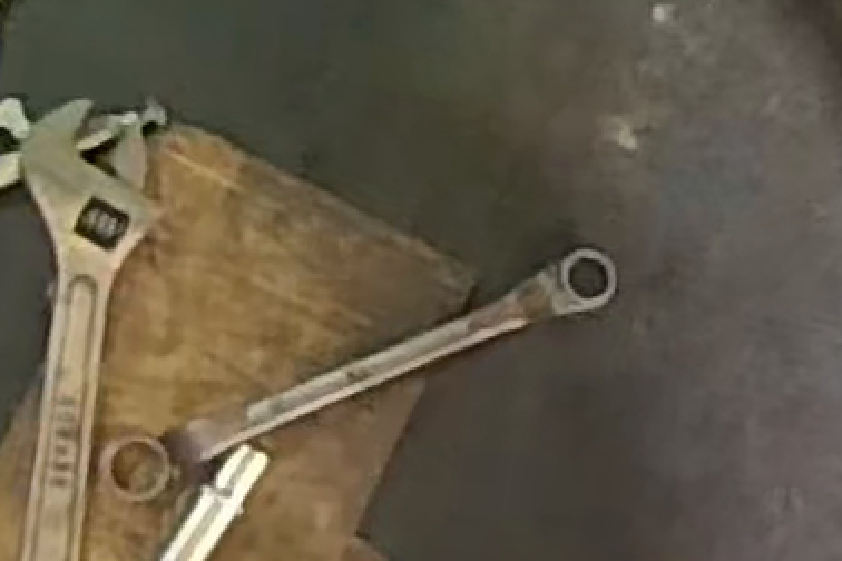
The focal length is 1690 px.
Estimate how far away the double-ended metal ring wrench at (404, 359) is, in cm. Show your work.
Edge pixels: (111, 482), (616, 267)
Real span parallel to the image plane ≈ 29.6 cm
Span in pixels = √((616 − 111)² + (482 − 267)²) = 549 px
Distance = focal length × real span / span in pixels = 1690 × 29.6 / 549 = 91.1 cm
